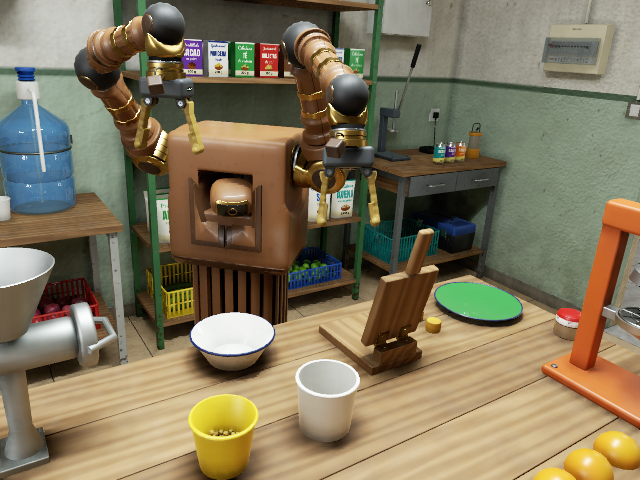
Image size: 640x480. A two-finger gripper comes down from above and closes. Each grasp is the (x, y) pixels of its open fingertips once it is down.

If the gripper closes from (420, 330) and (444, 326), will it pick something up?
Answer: Yes

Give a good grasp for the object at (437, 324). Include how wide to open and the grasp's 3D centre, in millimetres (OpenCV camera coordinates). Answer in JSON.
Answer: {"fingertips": [[421, 326], [444, 330]], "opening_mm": 54, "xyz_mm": [270, 211, 1260]}

